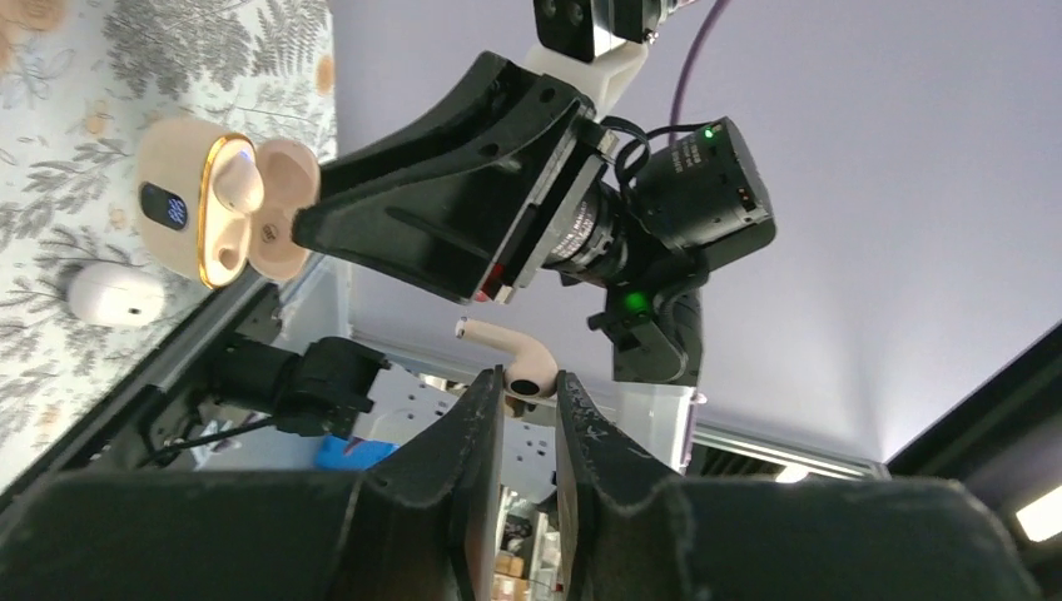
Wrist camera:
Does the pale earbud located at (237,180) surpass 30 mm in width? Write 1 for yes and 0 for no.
0

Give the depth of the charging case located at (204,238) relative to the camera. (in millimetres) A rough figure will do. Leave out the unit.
169

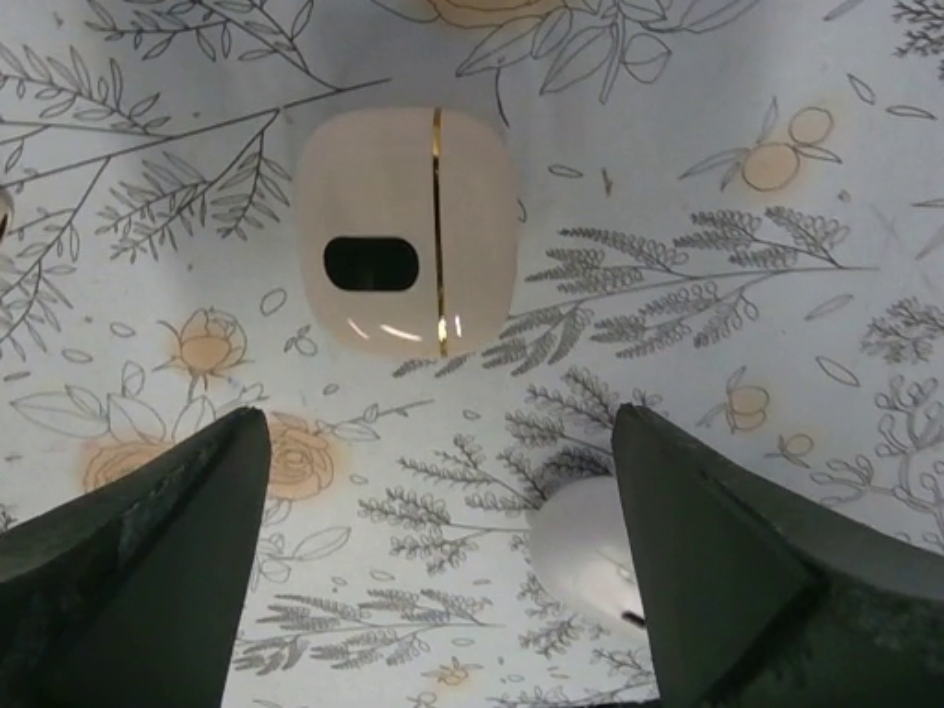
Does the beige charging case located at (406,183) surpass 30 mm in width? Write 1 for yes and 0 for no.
1

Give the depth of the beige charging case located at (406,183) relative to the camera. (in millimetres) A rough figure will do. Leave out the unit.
149

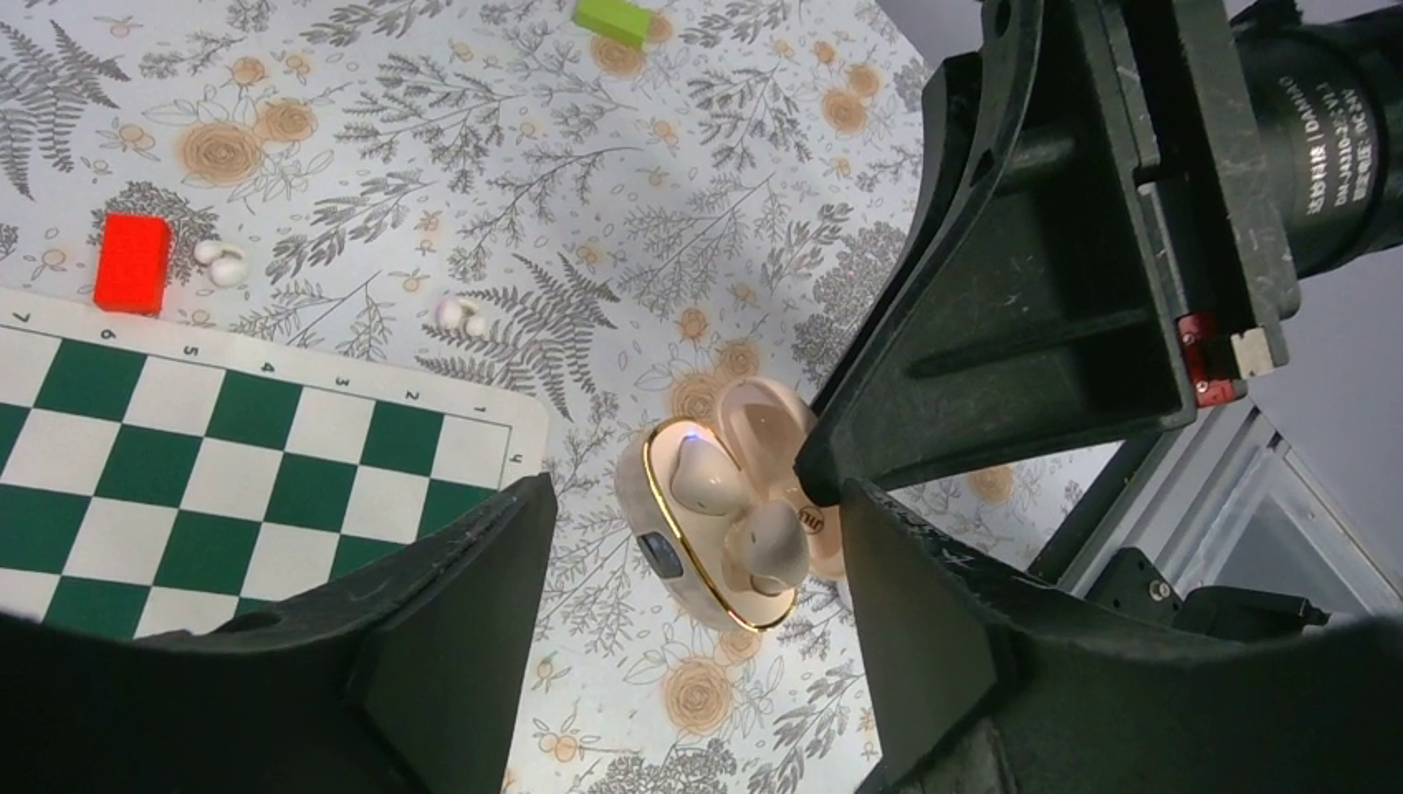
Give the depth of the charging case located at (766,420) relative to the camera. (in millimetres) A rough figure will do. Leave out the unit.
166

